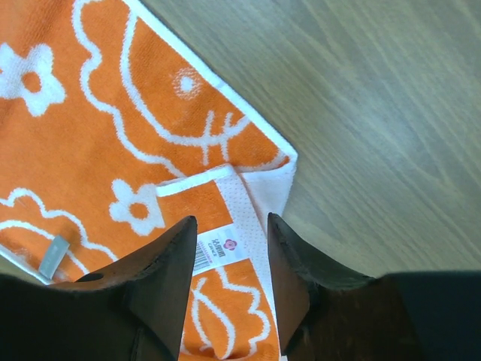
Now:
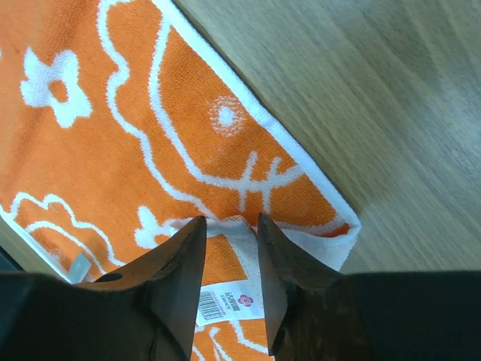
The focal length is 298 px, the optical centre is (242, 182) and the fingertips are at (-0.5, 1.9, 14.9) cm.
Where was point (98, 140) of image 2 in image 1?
[72, 123]
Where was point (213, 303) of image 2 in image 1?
[201, 252]
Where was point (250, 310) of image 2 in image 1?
[234, 254]
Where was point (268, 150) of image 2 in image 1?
[222, 107]
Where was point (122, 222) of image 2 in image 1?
[95, 201]
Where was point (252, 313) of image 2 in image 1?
[235, 257]
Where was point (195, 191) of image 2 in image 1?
[165, 152]
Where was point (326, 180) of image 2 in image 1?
[267, 124]
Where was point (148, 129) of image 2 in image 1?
[120, 105]
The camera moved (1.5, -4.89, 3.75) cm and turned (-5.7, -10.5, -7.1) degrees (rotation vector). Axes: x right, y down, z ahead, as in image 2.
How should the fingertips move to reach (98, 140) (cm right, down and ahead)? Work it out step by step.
Same point in image 1: (72, 123)
Lens distortion: small
With the camera's turn undone = (72, 123) rotated by (5.7, 10.5, 7.1) degrees = (144, 81)
Disparity in y = 81 - 140 = -59 px
Pixels from centre = 81 - 182 = -101 px
Depth = (focal length * move down - pixels from centre * move ahead) / disparity = (298 * (-4.89) - (-101) * 3.75) / (-59) = (-1457.22 - (-378.75)) / (-59) = -1078.47 / (-59) = 18.3 cm
Right of the camera = (x - centre x) * depth / focal length = (98 - 242) * 18.3 / 298 = -8.8 cm
Down from the camera = (y - centre y) * depth / focal length = (140 - 182) * 18.3 / 298 = -2.6 cm
Offset = (right, down, depth) - fingertips = (-8.8, -2.6, 18.3) - (-0.5, 1.9, 14.9) = (-8.3, -4.5, 3.4) cm
Would closing now pinch that exact spot? no
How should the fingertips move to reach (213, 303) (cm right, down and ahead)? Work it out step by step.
Same point in image 1: (201, 252)
Lens distortion: small
With the camera's turn undone = (201, 252) rotated by (5.7, 10.5, 7.1) degrees = (250, 219)
Disparity in y = 219 - 303 = -84 px
Pixels from centre = 219 - 182 = 37 px
Depth = (focal length * move down - pixels from centre * move ahead) / disparity = (298 * (-4.89) - 37 * 3.75) / (-84) = (-1457.22 - 138.75) / (-84) = -1595.97 / (-84) = 19.0 cm
Right of the camera = (x - centre x) * depth / focal length = (213 - 242) * 19.0 / 298 = -1.8 cm
Down from the camera = (y - centre y) * depth / focal length = (303 - 182) * 19.0 / 298 = 7.7 cm
Offset = (right, down, depth) - fingertips = (-1.8, 7.7, 19.0) - (-0.5, 1.9, 14.9) = (-1.3, 5.8, 4.1) cm
Would closing now pinch that exact spot? no
